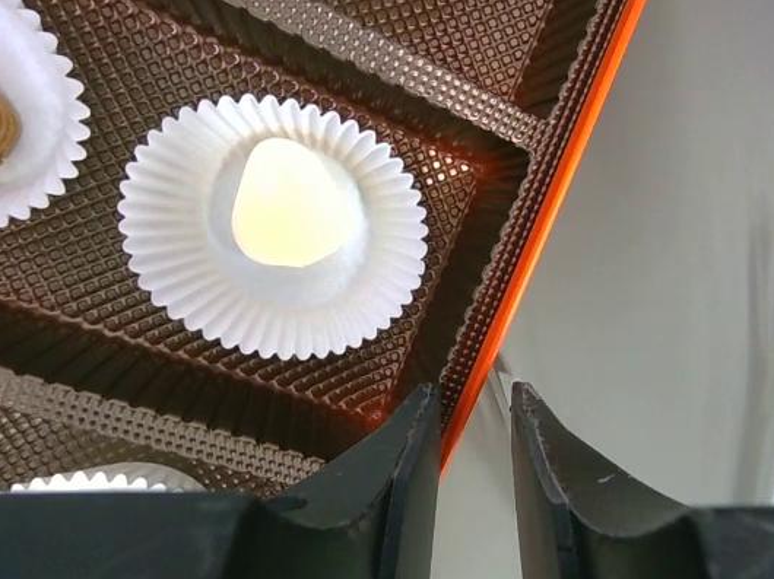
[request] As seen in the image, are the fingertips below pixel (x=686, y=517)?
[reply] No
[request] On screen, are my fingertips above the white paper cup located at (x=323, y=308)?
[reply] No
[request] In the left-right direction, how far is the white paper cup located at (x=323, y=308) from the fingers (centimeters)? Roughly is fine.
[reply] 5 cm to the left
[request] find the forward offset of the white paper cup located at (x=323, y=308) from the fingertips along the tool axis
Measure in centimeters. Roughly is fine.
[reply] Roughly 3 cm
